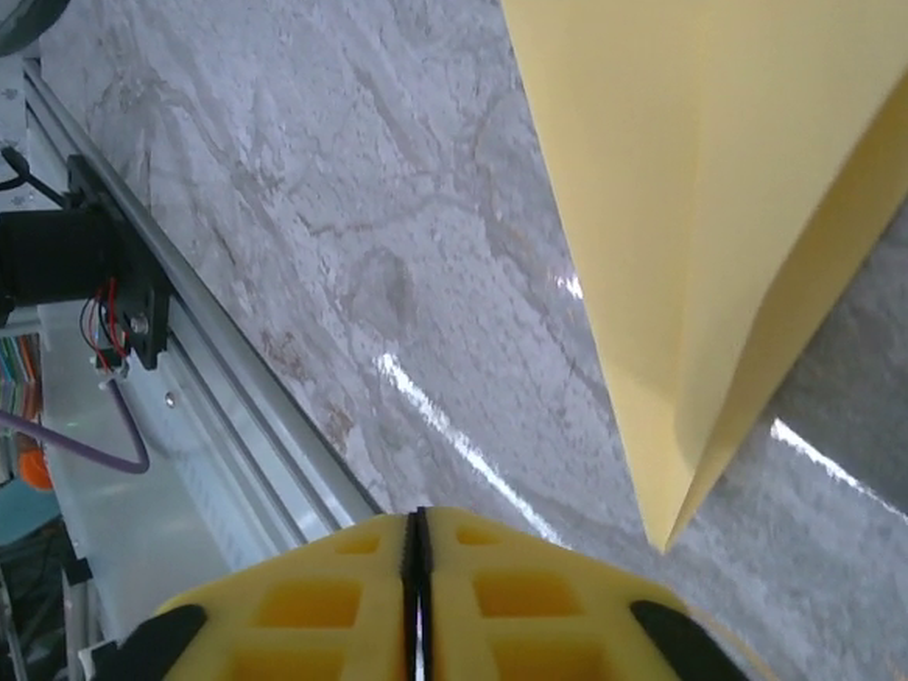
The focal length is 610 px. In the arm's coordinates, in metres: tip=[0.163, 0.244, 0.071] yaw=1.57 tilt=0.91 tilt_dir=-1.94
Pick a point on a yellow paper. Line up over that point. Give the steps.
Yellow paper: at (712, 77)
Spot straight below the gripper: (624, 444)
Offset right in the image ≈ 0.014 m
Offset up in the image ≈ 0.072 m
Image right, in the arm's axes = (cos(yaw), sin(yaw)) = (cos(1.57), sin(1.57)) = (0.001, 1.000)
Image up, in the arm's axes = (-sin(yaw), cos(yaw)) = (-1.000, 0.001)
Move = offset right × image right + offset up × image up = 0.014 × (0.001, 1.000) + 0.072 × (-1.000, 0.001) = (-0.072, 0.014) m
Target = tip + move = (0.163, 0.244) + (-0.072, 0.014) = (0.091, 0.258) m
Length of the move = √((-0.072)² + 0.014²) = 0.073 m
Already lined up (within 0.02 m)? 0.073 ≥ 0.02, so no
